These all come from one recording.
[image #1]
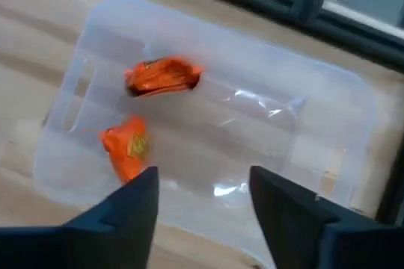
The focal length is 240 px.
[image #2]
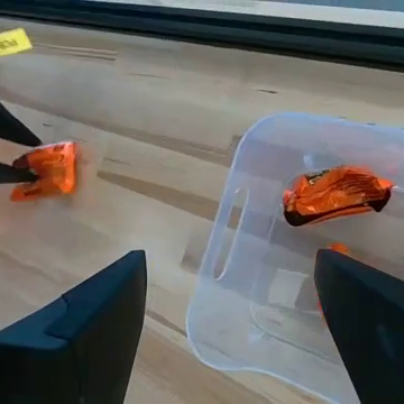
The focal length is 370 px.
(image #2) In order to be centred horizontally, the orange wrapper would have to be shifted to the left.
